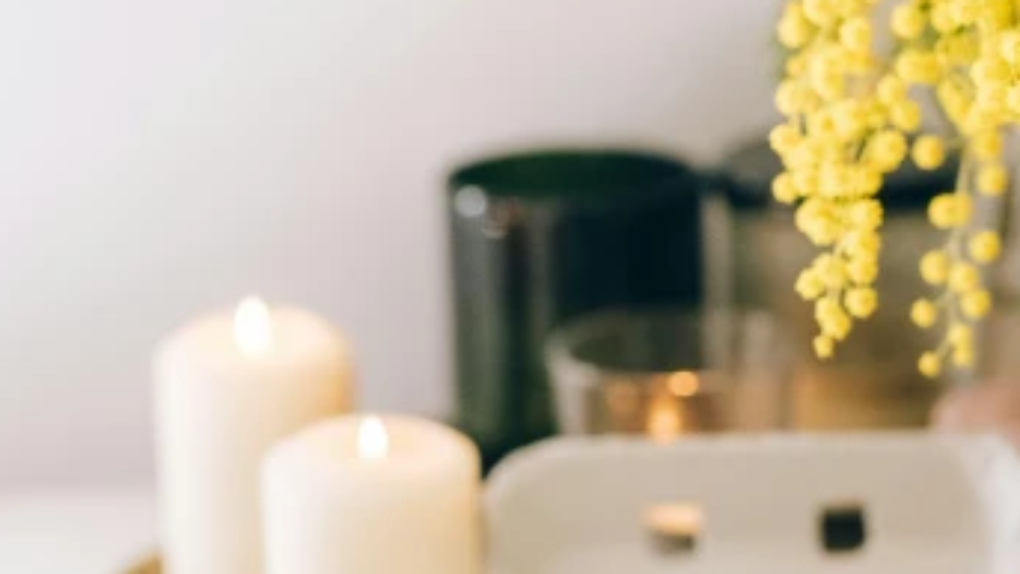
Question: The white pillar candle at (x=227, y=453) from the clear glass container at (x=670, y=373), distance? [inches]
Answer: 5.3in

Question: Roughly how far is the dark green jar at (x=557, y=269) from the white egg carton at (x=780, y=551) in the actual scene? [inches]
Answer: 4.4in

Question: Distance from the spot at pixel (x=266, y=108) to the spot at pixel (x=747, y=55)? [inches]
Answer: 6.1in

Question: How far is the clear glass container at (x=670, y=373) from me, looking through this camera? [inches]
Answer: 43.0in

Question: the depth at the dark green jar at (x=557, y=269)? [inches]
Answer: 43.3in

Question: How far away does the white pillar candle at (x=227, y=453) sit from the point where this was shot? [inches]
Answer: 41.3in

